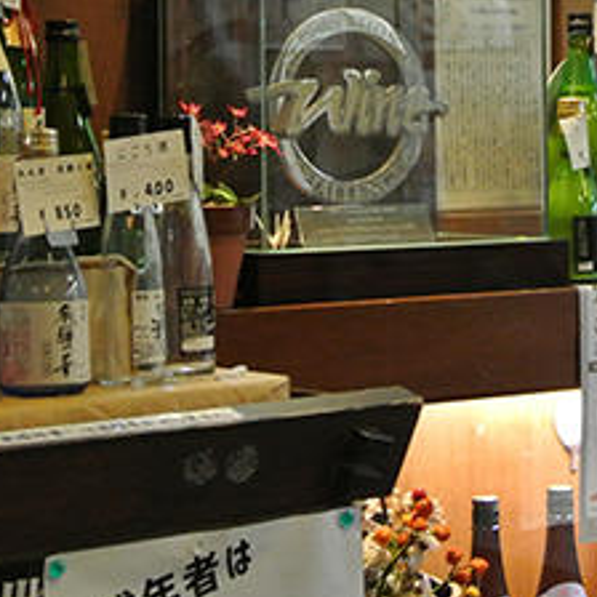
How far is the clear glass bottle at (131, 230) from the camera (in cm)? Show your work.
Edge pixels: (120, 114), (144, 375)
Actual size ≈ 23.8 cm
Apparent size = √((144 - 120)² + (375 - 114)²) = 262 px
Focal length ≈ 1910 px
Distance from the camera = focal length × actual size / apparent size = 1910 × 23.8 / 262 = 173.5 cm
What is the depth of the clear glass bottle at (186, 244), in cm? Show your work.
Edge pixels: (178, 114), (193, 372)
Actual size ≈ 24.1 cm
Apparent size = √((193 - 178)² + (372 - 114)²) = 258 px
Distance from the camera = focal length × actual size / apparent size = 1910 × 24.1 / 258 = 178.4 cm
